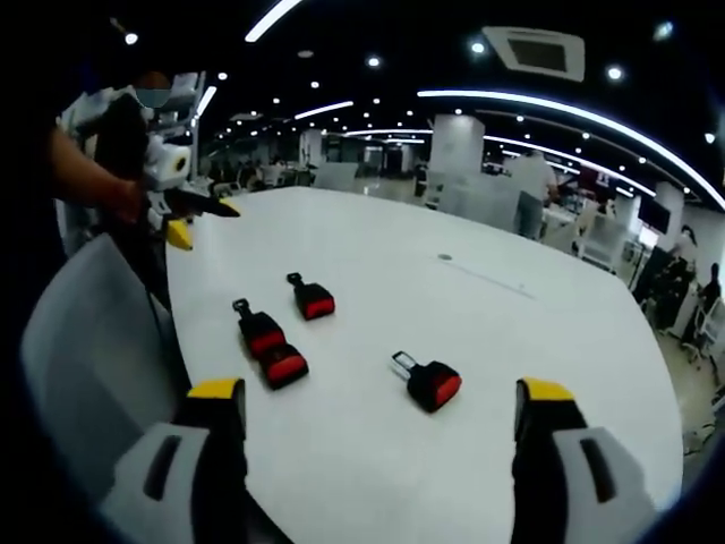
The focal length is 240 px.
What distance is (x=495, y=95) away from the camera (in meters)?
2.757

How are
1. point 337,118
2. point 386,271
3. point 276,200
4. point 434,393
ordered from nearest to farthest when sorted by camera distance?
point 434,393, point 386,271, point 276,200, point 337,118

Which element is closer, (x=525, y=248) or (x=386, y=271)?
(x=386, y=271)

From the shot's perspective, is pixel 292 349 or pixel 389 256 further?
pixel 389 256

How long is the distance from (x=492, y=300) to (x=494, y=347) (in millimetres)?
144

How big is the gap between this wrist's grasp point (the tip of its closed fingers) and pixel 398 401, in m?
0.133

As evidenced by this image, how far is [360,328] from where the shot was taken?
0.344 metres

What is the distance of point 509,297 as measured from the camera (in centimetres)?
44.6

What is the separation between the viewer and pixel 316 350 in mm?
296

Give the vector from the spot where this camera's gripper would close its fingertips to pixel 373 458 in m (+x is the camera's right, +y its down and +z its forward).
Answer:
(-0.001, 0.100, 0.048)

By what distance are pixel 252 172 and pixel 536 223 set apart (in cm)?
523.0

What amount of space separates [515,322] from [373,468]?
0.342 metres

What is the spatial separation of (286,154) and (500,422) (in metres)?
6.717

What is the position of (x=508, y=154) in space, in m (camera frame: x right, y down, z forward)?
(3.401, -3.068, 4.605)

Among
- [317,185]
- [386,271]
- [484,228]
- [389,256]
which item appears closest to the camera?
[386,271]

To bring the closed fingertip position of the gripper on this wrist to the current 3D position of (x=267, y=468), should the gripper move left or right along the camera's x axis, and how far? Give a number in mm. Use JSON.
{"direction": "left", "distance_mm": 95}

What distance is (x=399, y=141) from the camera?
17.479ft

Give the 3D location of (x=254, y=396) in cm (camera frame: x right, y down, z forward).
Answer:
(-12.7, 12.9, 22.0)

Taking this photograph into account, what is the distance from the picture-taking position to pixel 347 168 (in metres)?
1.597

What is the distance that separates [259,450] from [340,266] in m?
0.408

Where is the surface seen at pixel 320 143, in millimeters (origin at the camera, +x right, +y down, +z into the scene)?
(-1327, -3621, 5562)

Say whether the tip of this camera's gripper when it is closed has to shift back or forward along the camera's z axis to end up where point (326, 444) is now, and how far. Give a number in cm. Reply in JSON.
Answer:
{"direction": "forward", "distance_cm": 5.7}

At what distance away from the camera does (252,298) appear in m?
0.388

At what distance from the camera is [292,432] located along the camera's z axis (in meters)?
0.190

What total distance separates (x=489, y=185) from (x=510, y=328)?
104.8cm

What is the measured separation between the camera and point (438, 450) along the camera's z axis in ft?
0.588

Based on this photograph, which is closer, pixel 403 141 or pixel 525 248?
pixel 525 248
